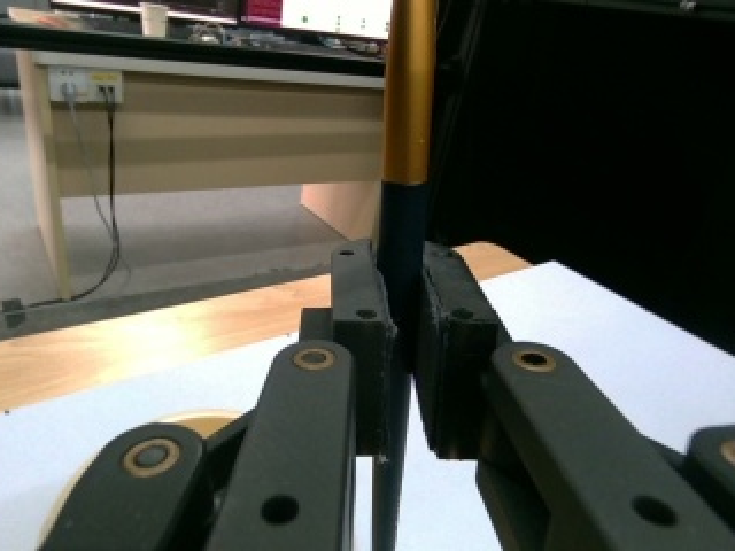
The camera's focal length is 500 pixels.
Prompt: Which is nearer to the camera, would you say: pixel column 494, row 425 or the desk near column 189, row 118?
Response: The nearer one is pixel column 494, row 425.

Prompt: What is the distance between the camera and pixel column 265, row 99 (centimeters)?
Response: Maybe 151.7 cm.

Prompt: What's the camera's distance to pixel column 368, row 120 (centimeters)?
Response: I'd say 177.3 cm.

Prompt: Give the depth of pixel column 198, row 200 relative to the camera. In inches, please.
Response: The camera is 89.2 in from pixel column 198, row 200.

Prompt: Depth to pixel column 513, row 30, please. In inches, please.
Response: 50.5 in or so.

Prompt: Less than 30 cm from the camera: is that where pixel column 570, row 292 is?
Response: No

